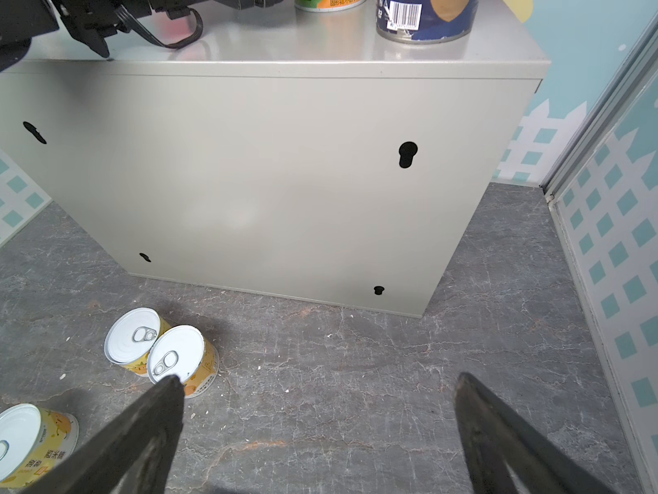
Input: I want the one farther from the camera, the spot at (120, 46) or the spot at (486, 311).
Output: the spot at (486, 311)
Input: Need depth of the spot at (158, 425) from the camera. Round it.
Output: 8 centimetres
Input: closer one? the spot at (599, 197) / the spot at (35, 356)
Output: the spot at (35, 356)
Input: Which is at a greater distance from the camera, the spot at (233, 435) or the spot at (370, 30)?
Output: the spot at (233, 435)
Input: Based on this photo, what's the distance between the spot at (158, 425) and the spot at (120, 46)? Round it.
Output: 28 centimetres
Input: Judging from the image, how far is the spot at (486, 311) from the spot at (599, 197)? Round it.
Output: 30 centimetres
